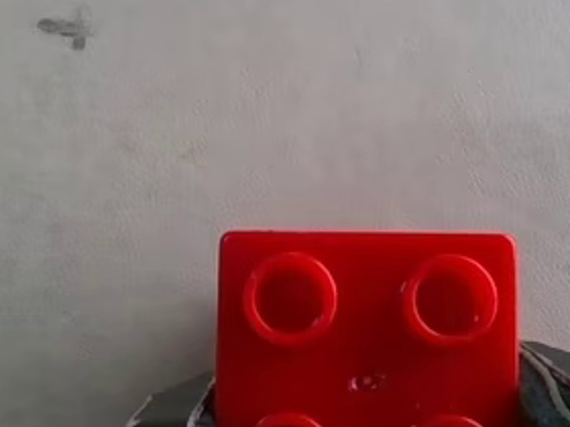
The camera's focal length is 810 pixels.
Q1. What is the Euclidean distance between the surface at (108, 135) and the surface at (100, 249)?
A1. 1.8 cm.

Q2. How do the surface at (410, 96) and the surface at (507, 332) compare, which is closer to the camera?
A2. The surface at (507, 332).

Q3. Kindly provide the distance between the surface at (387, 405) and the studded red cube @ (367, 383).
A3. 0.3 cm.

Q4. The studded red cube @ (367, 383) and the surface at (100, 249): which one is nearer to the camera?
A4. The studded red cube @ (367, 383).

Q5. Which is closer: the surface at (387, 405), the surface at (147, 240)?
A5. The surface at (387, 405).

